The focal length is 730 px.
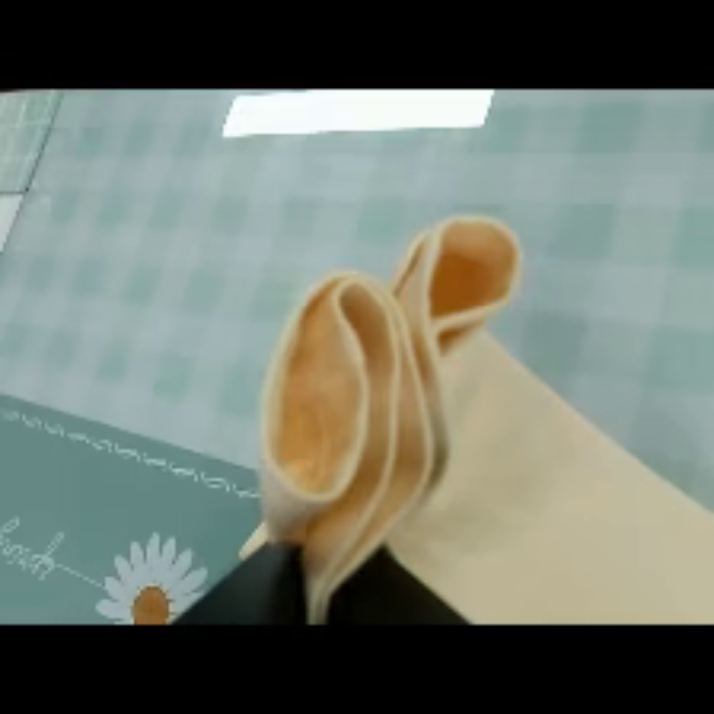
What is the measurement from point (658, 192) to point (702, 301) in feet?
0.259

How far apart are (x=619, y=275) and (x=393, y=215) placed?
0.583 feet

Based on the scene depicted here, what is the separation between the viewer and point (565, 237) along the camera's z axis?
481 mm

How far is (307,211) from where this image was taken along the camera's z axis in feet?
1.995

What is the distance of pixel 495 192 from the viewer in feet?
1.697

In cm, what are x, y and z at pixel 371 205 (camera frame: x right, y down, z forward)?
(4.8, -15.0, 57.4)

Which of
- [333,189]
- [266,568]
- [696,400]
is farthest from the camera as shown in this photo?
[333,189]

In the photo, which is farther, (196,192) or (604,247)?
(196,192)

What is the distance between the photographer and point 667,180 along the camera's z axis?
18.00 inches

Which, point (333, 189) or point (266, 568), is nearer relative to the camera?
point (266, 568)

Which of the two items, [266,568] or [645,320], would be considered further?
[645,320]

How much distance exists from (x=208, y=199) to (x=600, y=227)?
1.166ft

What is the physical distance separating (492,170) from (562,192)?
57mm

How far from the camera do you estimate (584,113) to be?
1.640 ft

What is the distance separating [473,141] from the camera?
1.772ft

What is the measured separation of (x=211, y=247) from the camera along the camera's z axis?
654mm

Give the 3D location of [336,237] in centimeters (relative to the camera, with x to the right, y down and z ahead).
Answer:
(2.1, -12.7, 58.3)

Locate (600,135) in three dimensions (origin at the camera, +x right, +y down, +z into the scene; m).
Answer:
(0.194, -0.175, 0.489)

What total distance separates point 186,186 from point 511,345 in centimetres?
37.1

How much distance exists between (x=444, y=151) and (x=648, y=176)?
0.149 meters

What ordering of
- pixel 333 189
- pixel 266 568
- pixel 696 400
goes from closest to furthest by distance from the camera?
1. pixel 266 568
2. pixel 696 400
3. pixel 333 189

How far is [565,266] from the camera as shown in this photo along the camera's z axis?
0.475m

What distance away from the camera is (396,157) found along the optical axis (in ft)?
1.878
